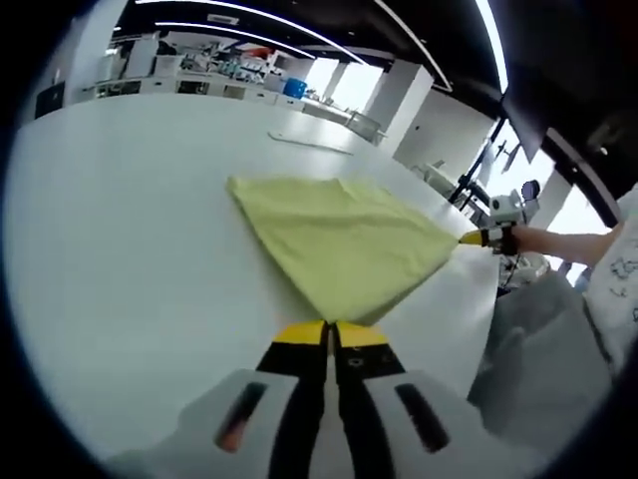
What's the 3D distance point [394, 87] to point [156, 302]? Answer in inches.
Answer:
Around 203.4 inches.
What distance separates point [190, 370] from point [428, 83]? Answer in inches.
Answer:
Around 220.0 inches.
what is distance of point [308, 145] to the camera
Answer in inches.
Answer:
Around 20.4 inches.
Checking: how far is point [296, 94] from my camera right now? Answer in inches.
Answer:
Around 89.6 inches.
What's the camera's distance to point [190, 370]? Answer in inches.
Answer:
Around 3.3 inches.
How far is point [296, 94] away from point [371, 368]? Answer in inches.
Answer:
Around 114.8 inches.
